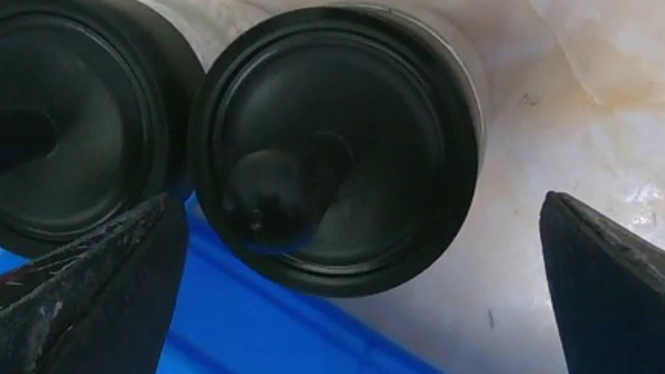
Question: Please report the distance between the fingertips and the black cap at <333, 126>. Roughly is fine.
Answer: My estimate: 3 centimetres.

